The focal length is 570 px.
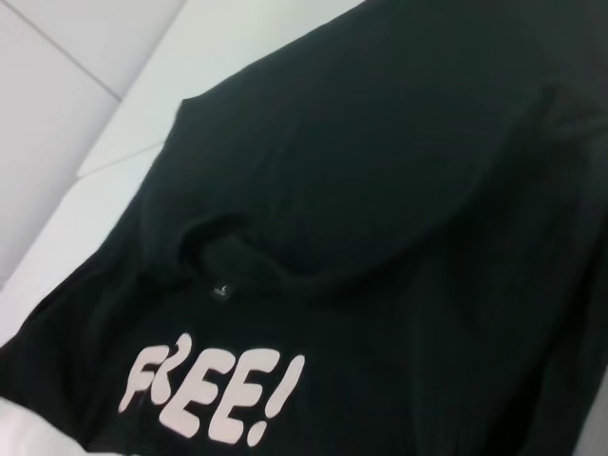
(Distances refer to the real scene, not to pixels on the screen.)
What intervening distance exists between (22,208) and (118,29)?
0.355 meters

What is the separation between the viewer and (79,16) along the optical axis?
96.2cm

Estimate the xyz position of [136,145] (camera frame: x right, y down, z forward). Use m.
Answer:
(-0.233, -0.114, 0.777)

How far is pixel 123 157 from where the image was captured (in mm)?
789

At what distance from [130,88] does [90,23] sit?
0.120 meters

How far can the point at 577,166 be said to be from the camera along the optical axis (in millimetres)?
260

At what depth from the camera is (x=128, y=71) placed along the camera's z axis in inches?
40.21

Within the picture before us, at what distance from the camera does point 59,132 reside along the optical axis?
930 mm

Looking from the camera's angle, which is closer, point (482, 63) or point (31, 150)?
point (482, 63)

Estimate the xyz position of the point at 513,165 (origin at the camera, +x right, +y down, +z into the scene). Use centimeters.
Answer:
(9.9, -3.1, 28.1)

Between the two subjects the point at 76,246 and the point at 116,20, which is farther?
the point at 116,20

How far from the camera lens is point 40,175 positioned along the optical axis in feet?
2.975

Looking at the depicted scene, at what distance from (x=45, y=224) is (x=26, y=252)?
0.167ft

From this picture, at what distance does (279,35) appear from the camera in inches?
25.44

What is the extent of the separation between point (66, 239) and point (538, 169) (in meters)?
0.624

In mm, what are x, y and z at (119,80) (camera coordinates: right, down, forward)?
(-330, -261, 1007)

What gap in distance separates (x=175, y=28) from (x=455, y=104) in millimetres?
820

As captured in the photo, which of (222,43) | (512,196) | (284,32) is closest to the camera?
(512,196)

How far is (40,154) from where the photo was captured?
0.908 m

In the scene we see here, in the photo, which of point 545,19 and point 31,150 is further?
point 31,150

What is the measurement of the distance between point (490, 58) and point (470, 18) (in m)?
0.051

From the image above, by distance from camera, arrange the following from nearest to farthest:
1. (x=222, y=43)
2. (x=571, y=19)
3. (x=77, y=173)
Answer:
(x=571, y=19) → (x=222, y=43) → (x=77, y=173)

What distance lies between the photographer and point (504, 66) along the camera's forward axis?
13.13 inches
